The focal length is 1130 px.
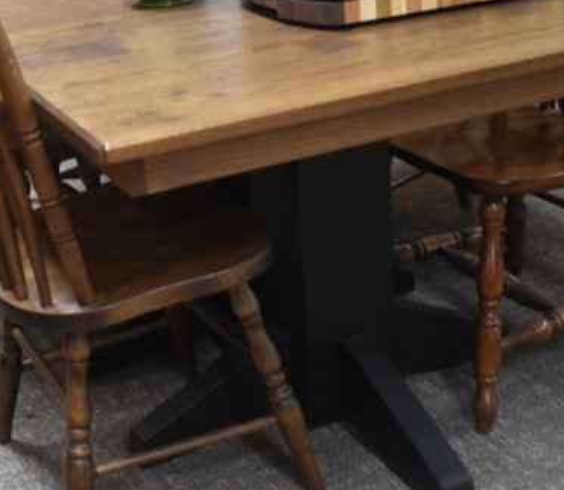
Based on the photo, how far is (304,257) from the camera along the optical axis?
1757mm

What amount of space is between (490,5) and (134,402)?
0.96 m

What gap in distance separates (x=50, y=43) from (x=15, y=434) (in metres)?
0.72

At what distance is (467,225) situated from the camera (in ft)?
8.84

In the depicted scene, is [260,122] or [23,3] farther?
[23,3]

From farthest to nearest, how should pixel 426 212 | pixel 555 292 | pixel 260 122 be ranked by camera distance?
pixel 426 212
pixel 555 292
pixel 260 122

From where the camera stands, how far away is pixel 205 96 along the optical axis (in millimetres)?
1301

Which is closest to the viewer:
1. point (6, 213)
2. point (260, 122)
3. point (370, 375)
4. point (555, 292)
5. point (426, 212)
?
point (260, 122)

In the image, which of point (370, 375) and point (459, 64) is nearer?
point (459, 64)

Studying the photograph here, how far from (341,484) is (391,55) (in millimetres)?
713

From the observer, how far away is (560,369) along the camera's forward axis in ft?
6.75

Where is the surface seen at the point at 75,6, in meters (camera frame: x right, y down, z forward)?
(-0.35, -0.40, 1.88)

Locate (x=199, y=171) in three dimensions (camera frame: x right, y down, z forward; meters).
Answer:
(-0.09, -0.08, 1.26)

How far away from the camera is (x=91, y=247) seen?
1.67 m

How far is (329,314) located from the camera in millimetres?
1834

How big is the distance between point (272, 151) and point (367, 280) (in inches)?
23.3

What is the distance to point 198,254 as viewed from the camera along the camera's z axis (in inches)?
63.2

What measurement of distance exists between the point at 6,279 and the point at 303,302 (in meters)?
0.48

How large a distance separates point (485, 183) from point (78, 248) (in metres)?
0.70

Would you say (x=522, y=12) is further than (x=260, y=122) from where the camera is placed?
Yes

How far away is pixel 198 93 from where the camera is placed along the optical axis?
132cm

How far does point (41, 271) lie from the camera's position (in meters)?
1.46

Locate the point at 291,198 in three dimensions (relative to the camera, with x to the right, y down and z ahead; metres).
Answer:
(0.01, -0.07, 1.74)
